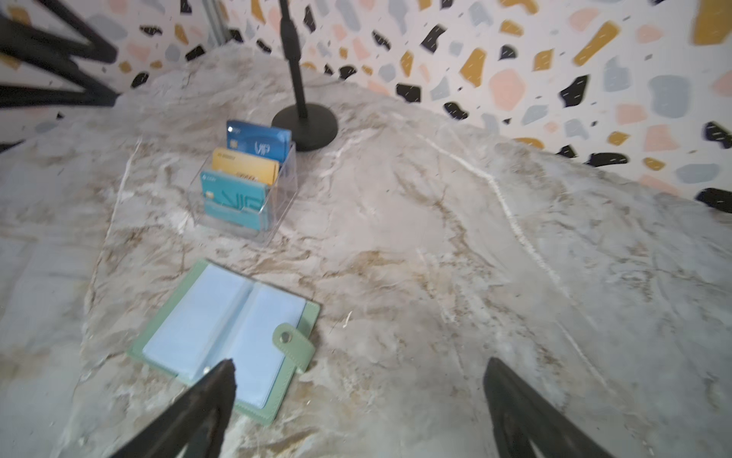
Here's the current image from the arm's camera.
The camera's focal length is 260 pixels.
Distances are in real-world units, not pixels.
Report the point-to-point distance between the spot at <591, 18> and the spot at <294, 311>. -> About 49.4 centimetres.
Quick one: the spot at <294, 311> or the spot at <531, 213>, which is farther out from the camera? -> The spot at <531, 213>.
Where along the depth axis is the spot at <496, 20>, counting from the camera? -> About 37.6 centimetres.
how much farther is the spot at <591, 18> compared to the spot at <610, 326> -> About 5.8 centimetres.
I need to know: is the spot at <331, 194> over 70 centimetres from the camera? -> No.
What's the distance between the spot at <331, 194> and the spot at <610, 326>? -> About 35.0 centimetres.
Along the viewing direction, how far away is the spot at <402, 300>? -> About 28.3 centimetres.
